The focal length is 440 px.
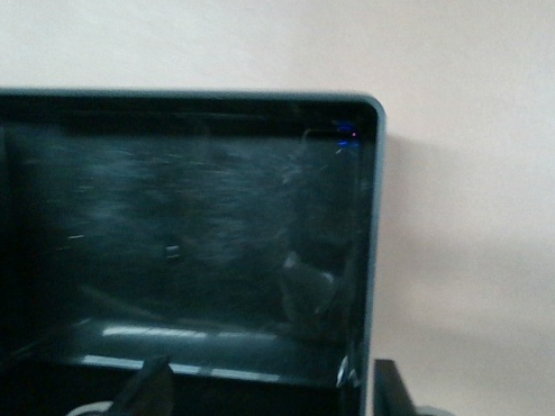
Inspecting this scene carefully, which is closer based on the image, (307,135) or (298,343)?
(307,135)

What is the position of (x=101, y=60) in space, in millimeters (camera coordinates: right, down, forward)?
(-140, -118, 357)

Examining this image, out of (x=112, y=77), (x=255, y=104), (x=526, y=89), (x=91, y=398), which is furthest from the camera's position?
(x=112, y=77)

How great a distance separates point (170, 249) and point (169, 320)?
2.42 inches

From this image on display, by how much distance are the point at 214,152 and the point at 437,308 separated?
215 millimetres

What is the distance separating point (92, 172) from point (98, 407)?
0.176 meters

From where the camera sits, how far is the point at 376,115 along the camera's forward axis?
213mm

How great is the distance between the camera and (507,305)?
13.00 inches

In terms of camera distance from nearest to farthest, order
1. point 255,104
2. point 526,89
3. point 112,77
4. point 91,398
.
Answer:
point 255,104 → point 526,89 → point 91,398 → point 112,77

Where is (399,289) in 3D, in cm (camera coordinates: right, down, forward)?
(9.8, 6.6, 34.3)

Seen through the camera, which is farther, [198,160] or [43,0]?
[43,0]

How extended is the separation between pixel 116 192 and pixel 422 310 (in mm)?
263

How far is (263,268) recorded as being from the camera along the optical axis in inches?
13.47

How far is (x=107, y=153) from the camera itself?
1.137 ft

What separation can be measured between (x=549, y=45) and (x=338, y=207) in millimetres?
189

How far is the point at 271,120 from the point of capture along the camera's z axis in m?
0.318

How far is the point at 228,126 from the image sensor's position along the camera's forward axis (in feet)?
1.071

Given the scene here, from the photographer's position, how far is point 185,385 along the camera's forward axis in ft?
1.123

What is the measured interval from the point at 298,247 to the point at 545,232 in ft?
0.620

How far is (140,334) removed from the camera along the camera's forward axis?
1.207 feet

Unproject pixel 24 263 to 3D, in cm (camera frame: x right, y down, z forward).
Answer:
(-21.1, 4.7, 37.3)

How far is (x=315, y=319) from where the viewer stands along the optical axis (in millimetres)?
341

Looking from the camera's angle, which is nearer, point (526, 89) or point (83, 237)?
point (526, 89)
